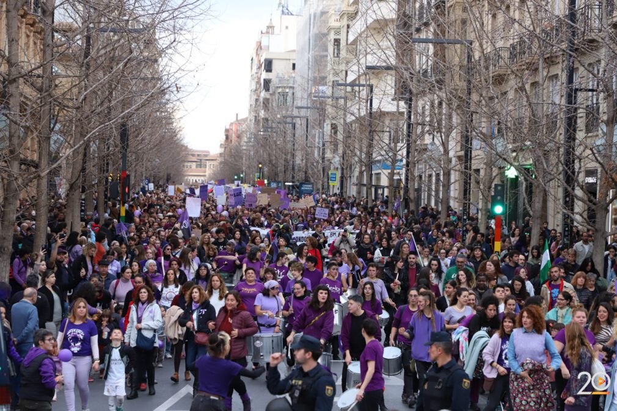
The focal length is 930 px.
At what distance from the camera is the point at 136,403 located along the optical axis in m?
10.8

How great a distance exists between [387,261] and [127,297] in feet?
20.6

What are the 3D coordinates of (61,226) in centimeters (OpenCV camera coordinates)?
(-489, 42, 1836)

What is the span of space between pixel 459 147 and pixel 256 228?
1803 cm

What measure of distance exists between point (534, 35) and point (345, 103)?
93.0ft

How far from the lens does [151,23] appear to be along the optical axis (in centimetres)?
1511

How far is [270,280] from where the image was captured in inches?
492

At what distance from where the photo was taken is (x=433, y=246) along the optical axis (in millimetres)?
22609

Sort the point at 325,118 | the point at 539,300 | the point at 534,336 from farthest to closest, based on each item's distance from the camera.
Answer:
the point at 325,118, the point at 539,300, the point at 534,336

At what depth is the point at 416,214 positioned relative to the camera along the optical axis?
39.3 metres

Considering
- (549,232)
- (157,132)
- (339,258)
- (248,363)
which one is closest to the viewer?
(248,363)

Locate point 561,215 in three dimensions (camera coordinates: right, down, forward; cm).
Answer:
(759, 29, 2781)

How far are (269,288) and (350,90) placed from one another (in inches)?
1890

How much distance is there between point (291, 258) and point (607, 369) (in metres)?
8.77

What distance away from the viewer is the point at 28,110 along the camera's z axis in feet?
44.4

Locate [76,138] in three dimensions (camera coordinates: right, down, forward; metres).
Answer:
(-5.27, -1.51, 21.05)

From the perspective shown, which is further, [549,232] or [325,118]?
[325,118]

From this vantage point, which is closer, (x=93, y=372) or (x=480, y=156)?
(x=93, y=372)

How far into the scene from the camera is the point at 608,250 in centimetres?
1845

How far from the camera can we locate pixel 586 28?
53.0 feet

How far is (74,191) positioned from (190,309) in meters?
11.0

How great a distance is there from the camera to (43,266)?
12.9m

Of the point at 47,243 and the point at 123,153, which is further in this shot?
the point at 123,153
